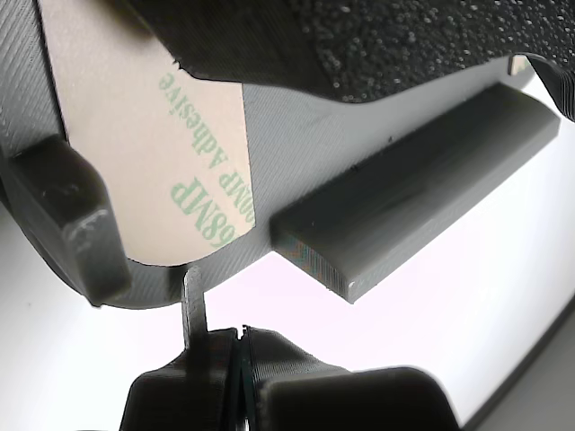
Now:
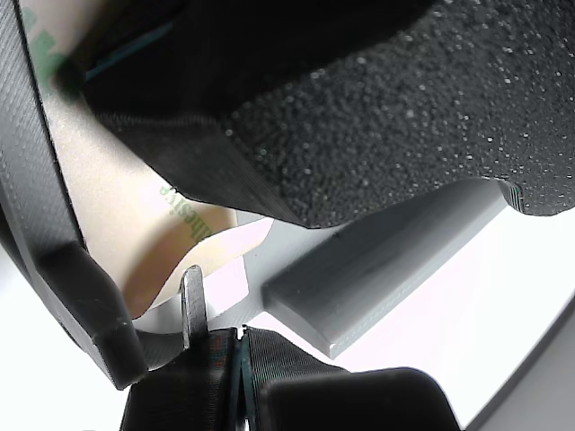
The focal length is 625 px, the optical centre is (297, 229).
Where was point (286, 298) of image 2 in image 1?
[298, 231]
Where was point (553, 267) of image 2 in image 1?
[560, 255]
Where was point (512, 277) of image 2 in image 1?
[520, 262]
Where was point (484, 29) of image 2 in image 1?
out of view
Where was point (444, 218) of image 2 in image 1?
[471, 157]
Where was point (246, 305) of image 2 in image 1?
[252, 240]
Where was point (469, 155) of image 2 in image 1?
[528, 20]
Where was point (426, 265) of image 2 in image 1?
[454, 203]
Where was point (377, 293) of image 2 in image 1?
[402, 228]
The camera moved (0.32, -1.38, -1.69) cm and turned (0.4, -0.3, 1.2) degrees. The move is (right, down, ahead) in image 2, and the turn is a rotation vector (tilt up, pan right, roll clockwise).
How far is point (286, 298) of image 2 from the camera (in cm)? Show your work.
Match in image 1: (298, 231)
Lens distortion: small
With the camera's turn undone = (298, 231) rotated by (-0.4, 0.3, -1.2) degrees = (301, 235)
Parallax in y = 235 - 298 = -63 px
Pixels from centre = 235 - 229 = 6 px
Depth = (focal length * move down - pixels from centre * move ahead) / parallax = (625 * (-1.38) - 6 * (-1.69)) / (-63) = (-862.5 - (-10.14)) / (-63) = -852.36 / (-63) = 13.5 cm
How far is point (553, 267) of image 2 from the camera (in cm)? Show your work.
Match in image 1: (560, 255)
Lens distortion: too large to triangulate
Depth: about 56.7 cm
